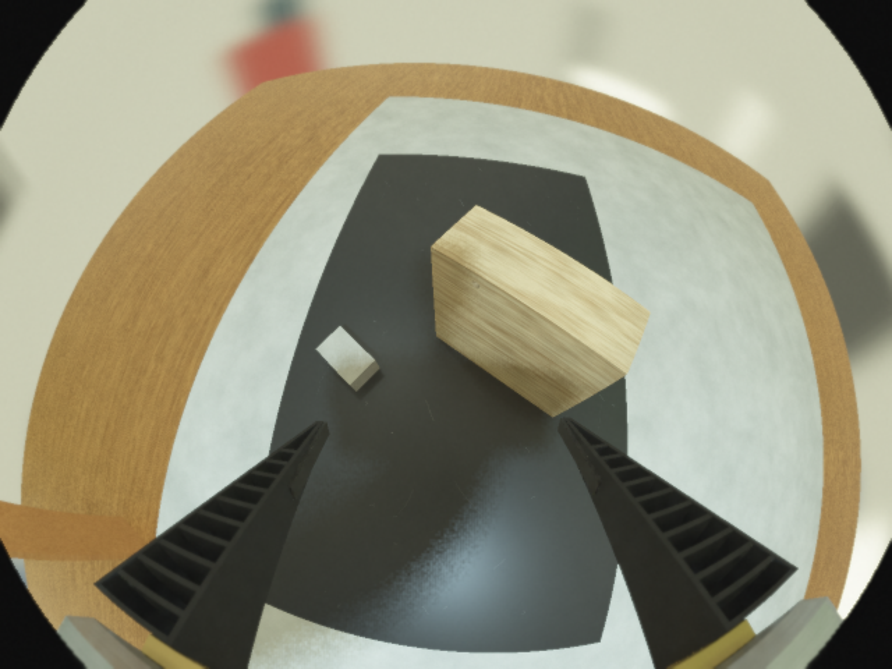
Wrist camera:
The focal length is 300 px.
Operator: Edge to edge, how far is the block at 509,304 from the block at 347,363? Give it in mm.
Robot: 64 millimetres
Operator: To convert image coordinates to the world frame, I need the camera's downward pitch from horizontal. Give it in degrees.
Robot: 65 deg
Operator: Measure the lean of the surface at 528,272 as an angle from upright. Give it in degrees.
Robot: 90 deg
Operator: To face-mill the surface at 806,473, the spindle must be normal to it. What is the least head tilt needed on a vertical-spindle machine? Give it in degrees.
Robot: 0 deg
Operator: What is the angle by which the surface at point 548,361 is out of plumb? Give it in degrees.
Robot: 0 deg
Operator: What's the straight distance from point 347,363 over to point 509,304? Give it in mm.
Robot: 163 millimetres
